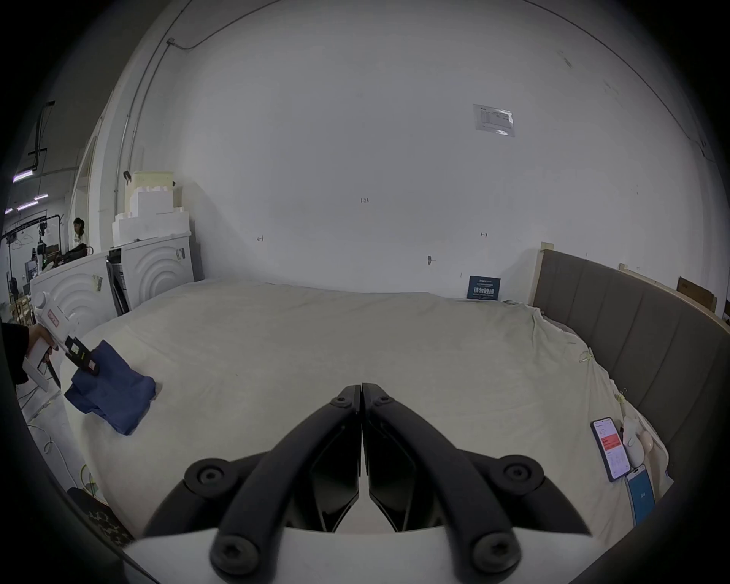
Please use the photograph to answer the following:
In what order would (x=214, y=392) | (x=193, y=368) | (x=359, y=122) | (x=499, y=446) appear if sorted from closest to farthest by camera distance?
(x=499, y=446) → (x=214, y=392) → (x=193, y=368) → (x=359, y=122)

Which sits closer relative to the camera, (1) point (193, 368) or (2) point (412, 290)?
(1) point (193, 368)

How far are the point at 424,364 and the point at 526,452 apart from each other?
12.58 inches

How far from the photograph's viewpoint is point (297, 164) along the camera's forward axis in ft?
3.324

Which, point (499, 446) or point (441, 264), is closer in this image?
point (499, 446)

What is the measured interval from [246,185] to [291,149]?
36.6 cm

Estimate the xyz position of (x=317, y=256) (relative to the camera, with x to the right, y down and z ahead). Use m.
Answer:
(-0.263, -0.199, 1.146)

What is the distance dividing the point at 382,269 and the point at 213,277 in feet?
4.077

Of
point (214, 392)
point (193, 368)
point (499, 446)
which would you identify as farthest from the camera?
point (193, 368)

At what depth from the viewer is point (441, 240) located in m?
1.001

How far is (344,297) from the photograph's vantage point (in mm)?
997

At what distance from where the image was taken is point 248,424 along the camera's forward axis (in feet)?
1.031

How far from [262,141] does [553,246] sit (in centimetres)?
170.6

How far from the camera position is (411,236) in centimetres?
102.4

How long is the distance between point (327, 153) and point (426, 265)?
2.563ft

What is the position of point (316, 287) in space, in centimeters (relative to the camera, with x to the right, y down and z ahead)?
(-27.8, -2.8, 120.1)

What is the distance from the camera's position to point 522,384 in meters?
0.401

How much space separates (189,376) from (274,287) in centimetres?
75.8

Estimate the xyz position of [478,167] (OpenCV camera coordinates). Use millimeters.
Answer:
(549, -610, 851)

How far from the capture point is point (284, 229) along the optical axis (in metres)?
1.138

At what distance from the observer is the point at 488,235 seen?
0.942 meters

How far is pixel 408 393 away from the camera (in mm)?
422

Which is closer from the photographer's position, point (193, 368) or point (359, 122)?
point (193, 368)
